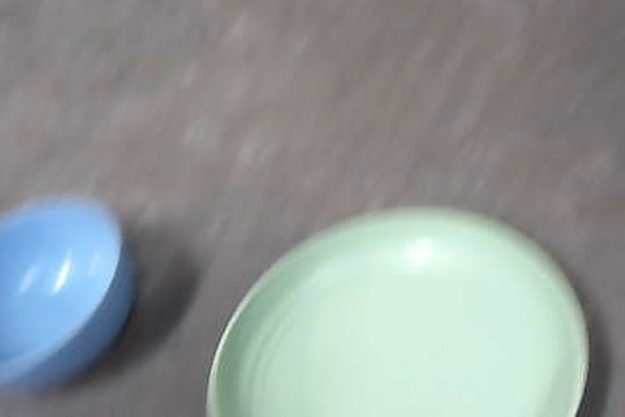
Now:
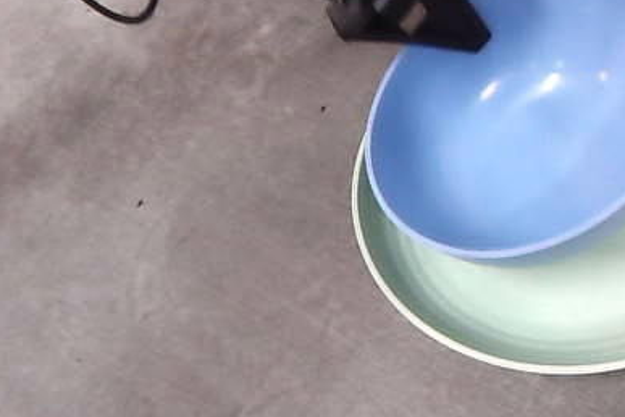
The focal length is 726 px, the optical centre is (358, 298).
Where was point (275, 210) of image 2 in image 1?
out of view
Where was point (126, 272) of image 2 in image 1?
out of view
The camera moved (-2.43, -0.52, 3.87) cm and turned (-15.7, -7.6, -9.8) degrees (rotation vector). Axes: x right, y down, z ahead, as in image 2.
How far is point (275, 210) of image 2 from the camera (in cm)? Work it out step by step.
Match in image 1: out of view, so can't triangulate
Depth by eye ≈ 40.0 cm
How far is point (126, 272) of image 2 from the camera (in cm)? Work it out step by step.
Match in image 1: out of view, so can't triangulate
Depth by eye ≈ 41.4 cm
